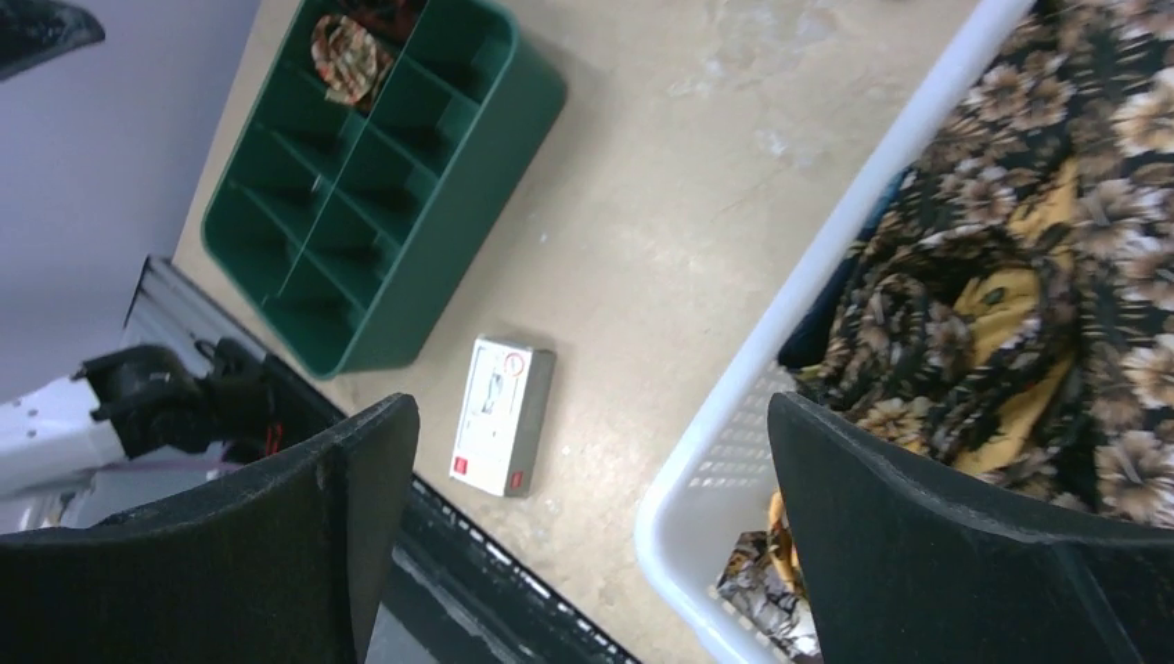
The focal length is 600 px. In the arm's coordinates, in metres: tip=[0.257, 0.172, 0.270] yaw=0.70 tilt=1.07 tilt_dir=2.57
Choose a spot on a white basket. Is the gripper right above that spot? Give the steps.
White basket: at (706, 497)
Going straight down, the gripper lands at: (795, 402)
Gap right in the picture ~ -0.033 m
Gap up in the picture ~ -0.050 m
Picture right, in the arm's axes = (cos(yaw), sin(yaw)) = (cos(0.70), sin(0.70)) = (0.765, 0.644)
Picture up, in the arm's axes = (-sin(yaw), cos(yaw)) = (-0.644, 0.765)
Move = gap right * picture right + gap up * picture up = -0.033 * (0.765, 0.644) + (-0.050) * (-0.644, 0.765) = (0.007, -0.060) m
Goal = tip + move = (0.257, 0.172) + (0.007, -0.060) = (0.264, 0.112) m
Distance to move = sqrt(0.007**2 + (-0.060)**2) = 0.060 m
Lined up (within 0.02 m)? 0.060 >= 0.02, so no
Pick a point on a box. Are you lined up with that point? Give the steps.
Box: at (511, 367)
Going straight down, the gripper lands at: (795, 402)
Gap right in the picture ~ -0.192 m
Gap up in the picture ~ 0.025 m
Picture right, in the arm's axes = (cos(yaw), sin(yaw)) = (cos(0.70), sin(0.70)) = (0.765, 0.644)
Picture up, in the arm's axes = (-sin(yaw), cos(yaw)) = (-0.644, 0.765)
Move = gap right * picture right + gap up * picture up = -0.192 * (0.765, 0.644) + 0.025 * (-0.644, 0.765) = (-0.163, -0.105) m
Goal = tip + move = (0.257, 0.172) + (-0.163, -0.105) = (0.094, 0.067) m
Distance to move = sqrt((-0.163)**2 + (-0.105)**2) = 0.194 m
Lined up (within 0.02 m)? 0.194 >= 0.02, so no
